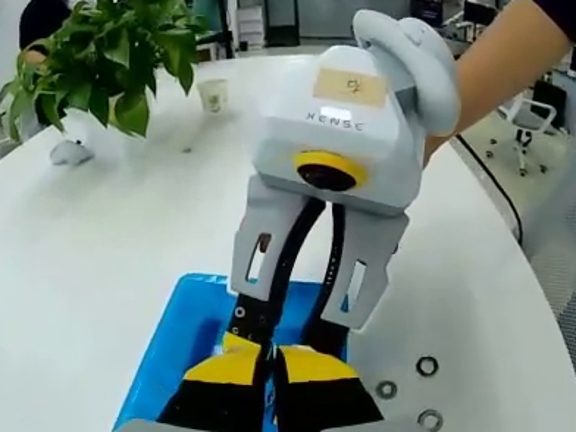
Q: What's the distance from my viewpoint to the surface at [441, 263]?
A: 28.9 centimetres
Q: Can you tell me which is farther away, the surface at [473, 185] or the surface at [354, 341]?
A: The surface at [473, 185]
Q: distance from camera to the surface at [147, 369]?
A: 15.9 centimetres
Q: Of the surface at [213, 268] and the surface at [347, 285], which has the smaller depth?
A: The surface at [347, 285]
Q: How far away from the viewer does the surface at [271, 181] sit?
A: 15.0 centimetres
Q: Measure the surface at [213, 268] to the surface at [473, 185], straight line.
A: 38.0 centimetres
